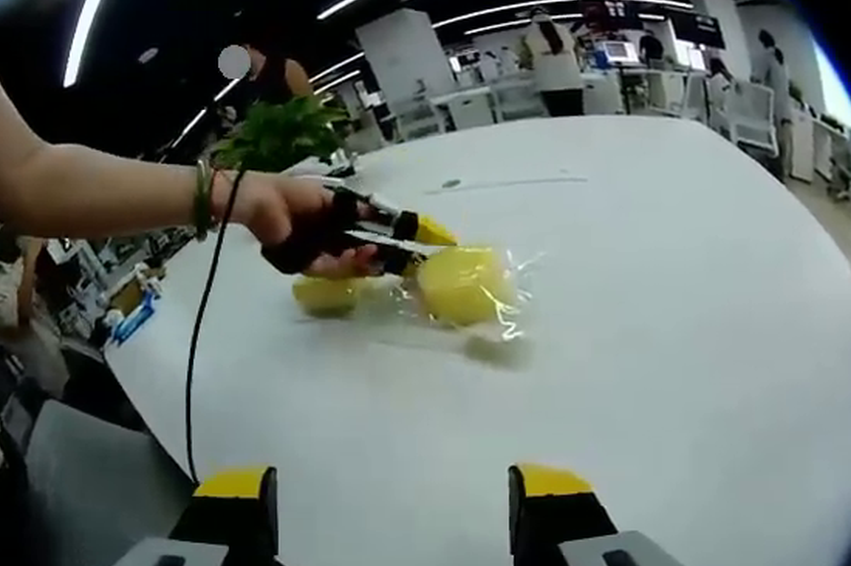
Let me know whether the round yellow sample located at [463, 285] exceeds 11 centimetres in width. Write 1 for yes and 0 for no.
0
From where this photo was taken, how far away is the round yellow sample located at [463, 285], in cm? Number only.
26.5
